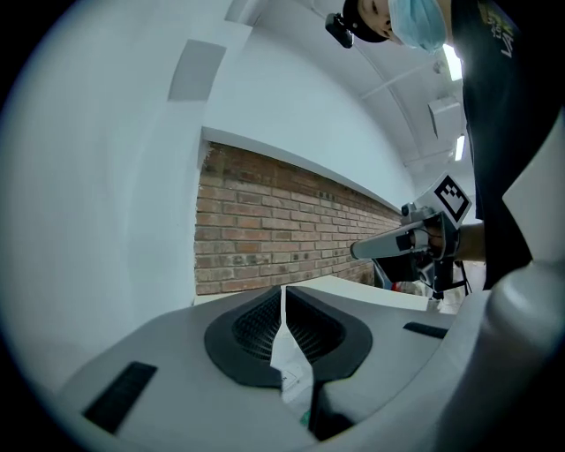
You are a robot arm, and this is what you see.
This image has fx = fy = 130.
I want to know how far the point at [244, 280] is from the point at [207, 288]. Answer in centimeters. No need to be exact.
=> Just about 18 centimeters.
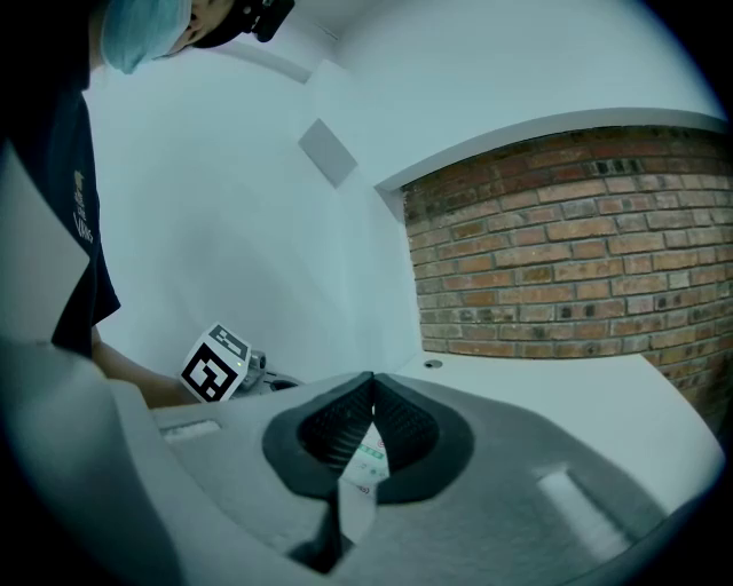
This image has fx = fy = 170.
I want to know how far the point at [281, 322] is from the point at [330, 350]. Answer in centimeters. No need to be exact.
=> Just about 20 centimeters.
